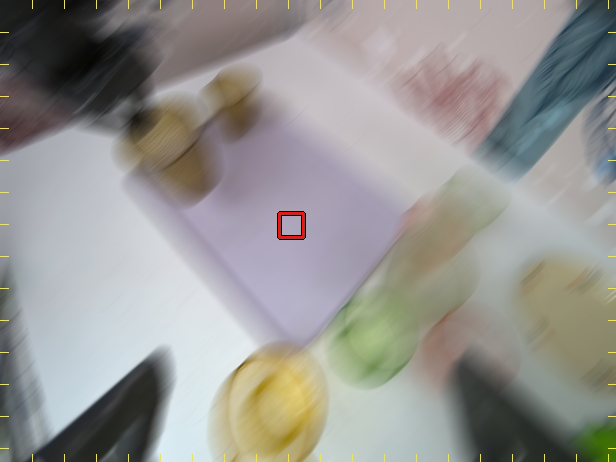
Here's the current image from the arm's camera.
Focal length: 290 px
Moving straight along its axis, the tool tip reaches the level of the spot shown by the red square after 30.9 cm.
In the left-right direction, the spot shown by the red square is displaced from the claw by 2.4 cm left.
